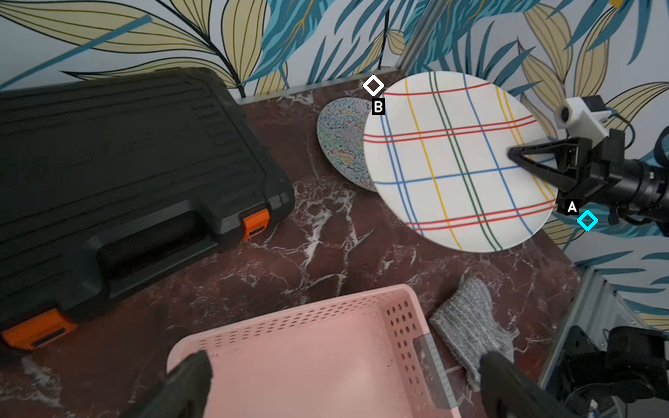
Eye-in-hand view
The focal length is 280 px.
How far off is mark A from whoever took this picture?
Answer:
Maybe 0.671 m.
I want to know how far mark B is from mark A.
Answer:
0.623 m or so.
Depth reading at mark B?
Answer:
It's roughly 0.753 m from the lens.
